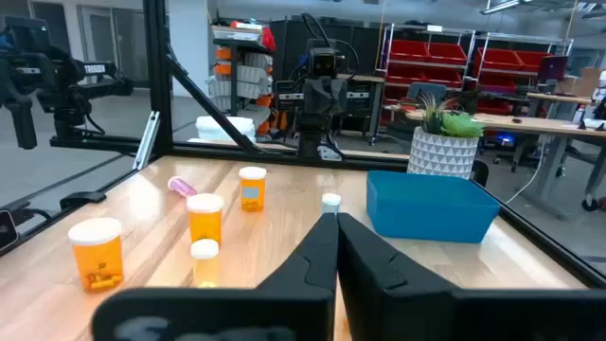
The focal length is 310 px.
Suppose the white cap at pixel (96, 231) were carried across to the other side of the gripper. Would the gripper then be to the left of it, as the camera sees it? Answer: yes
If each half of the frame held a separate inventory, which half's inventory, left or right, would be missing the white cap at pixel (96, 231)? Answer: right
